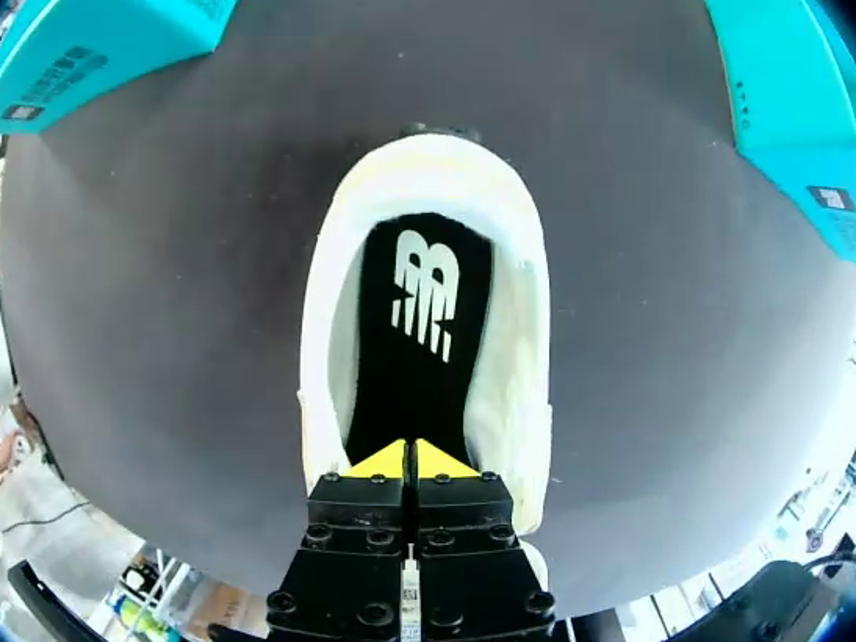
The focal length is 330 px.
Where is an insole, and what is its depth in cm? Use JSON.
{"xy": [426, 265], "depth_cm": 14.1}
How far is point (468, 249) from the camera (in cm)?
13.2
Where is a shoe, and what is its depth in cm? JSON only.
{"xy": [426, 342], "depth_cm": 14.6}
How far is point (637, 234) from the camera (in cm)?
17.0
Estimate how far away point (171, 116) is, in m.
0.159
